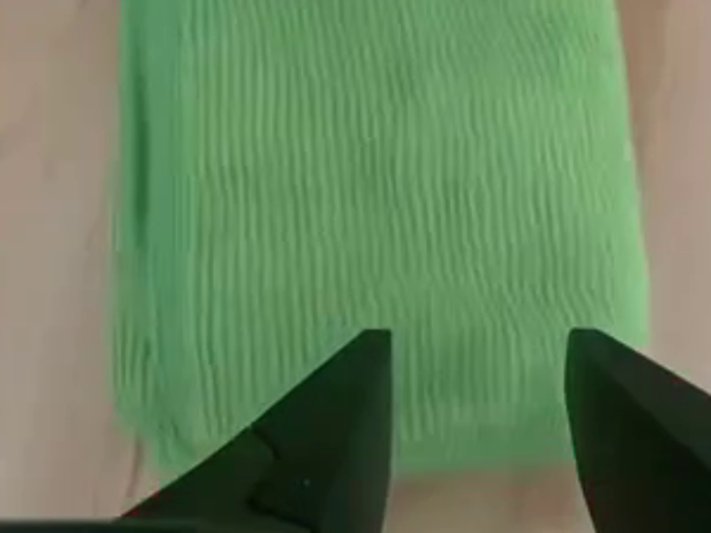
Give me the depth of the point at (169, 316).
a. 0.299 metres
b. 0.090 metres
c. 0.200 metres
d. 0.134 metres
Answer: d.
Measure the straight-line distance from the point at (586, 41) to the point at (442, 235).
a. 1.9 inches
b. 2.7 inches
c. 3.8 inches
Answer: a.
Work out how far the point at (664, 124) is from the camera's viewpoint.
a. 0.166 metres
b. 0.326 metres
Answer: a.
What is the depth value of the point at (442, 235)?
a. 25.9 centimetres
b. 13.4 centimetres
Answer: b.
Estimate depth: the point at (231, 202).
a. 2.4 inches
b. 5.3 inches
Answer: b.
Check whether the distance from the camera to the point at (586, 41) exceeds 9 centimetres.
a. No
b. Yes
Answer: b.
